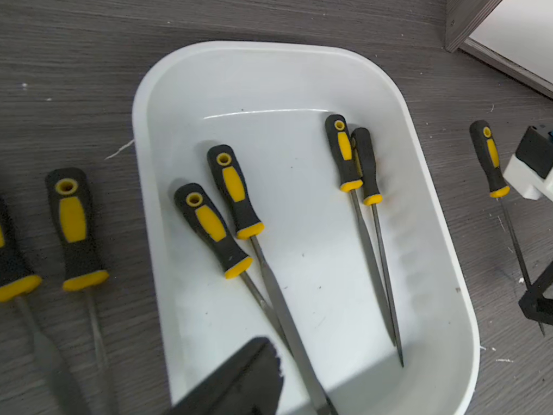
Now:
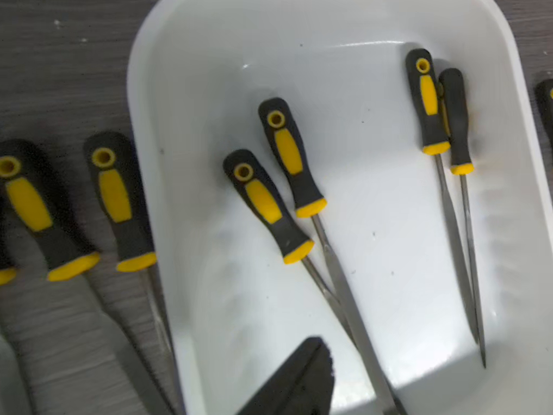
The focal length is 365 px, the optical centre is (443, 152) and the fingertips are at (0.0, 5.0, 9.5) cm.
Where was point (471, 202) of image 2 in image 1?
[381, 226]
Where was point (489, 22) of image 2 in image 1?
[388, 93]
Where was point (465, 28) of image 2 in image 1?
[370, 98]
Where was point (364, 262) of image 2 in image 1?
[295, 279]
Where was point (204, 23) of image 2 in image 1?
[182, 82]
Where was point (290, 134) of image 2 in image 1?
[235, 171]
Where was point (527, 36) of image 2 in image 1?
[413, 111]
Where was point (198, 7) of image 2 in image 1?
[183, 69]
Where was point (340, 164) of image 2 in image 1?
[273, 199]
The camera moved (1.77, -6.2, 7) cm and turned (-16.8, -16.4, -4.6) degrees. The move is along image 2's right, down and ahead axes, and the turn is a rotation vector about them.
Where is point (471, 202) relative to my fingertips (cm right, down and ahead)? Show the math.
Same point in image 1: (381, 226)
Lens distortion: small
Without the rotation = (381, 226) rotated by (16.8, 16.4, 4.6) degrees = (486, 116)
Disparity in y = 116 - 202 = -86 px
Pixels from centre = 116 - 152 = -36 px
Depth = (focal length * move down - pixels from centre * move ahead) / disparity = (365 * (-6.2) - (-36) * 7) / (-86) = (-2263 - (-252)) / (-86) = -2011 / (-86) = 23.4 cm
Right of the camera ≈ 1.8 cm
Down from the camera ≈ 3.0 cm
Offset = (right, down, depth) - fingertips = (1.8, 3.0, 23.4) - (0.0, 5.0, 9.5) = (1.8, -2.0, 13.9) cm
Between the fingers? no
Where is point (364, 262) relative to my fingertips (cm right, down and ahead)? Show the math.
Same point in image 1: (295, 279)
Lens distortion: small
Without the rotation = (295, 279) rotated by (16.8, 16.4, 4.6) degrees = (407, 155)
Disparity in y = 155 - 262 = -107 px
Pixels from centre = 155 - 152 = 3 px
Depth = (focal length * move down - pixels from centre * move ahead) / disparity = (365 * (-6.2) - 3 * 7) / (-107) = (-2263 - 21) / (-107) = -2284 / (-107) = 21.3 cm
Right of the camera ≈ -4.6 cm
Down from the camera ≈ 6.1 cm
Offset = (right, down, depth) - fingertips = (-4.6, 6.1, 21.3) - (0.0, 5.0, 9.5) = (-4.6, 1.1, 11.8) cm
Between the fingers? no
